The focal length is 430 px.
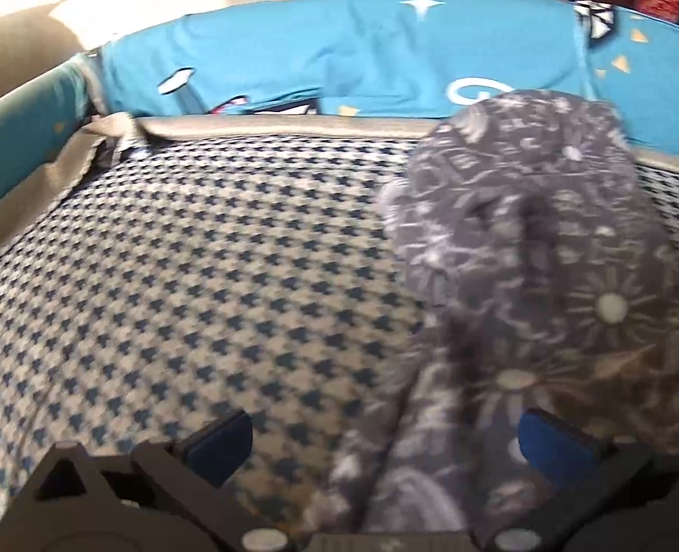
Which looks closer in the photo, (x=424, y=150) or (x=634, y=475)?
(x=634, y=475)

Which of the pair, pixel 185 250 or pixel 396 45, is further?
pixel 396 45

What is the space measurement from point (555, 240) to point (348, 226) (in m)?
0.16

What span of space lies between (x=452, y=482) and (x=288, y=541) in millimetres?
107

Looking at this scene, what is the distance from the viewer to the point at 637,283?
19.7 centimetres

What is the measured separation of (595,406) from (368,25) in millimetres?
453

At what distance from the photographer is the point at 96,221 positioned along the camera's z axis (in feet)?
1.30

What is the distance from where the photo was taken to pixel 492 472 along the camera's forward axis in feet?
0.47

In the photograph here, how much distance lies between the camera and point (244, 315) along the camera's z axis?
280 mm

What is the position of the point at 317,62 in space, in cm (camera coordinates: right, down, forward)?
(-3.2, -25.4, 46.6)

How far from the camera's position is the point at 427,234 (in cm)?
24.4

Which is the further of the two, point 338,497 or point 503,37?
point 503,37

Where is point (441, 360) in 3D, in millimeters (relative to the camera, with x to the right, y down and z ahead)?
(44, 36, 178)

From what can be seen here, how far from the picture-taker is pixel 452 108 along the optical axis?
0.44m

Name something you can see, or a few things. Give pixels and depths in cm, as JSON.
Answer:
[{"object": "houndstooth bed cover", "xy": [181, 291], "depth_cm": 30.5}, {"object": "dark grey garment", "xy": [526, 263], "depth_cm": 20.1}]

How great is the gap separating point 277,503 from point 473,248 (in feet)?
0.52

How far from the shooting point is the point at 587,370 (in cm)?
16.6

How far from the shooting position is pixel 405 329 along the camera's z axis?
0.842ft
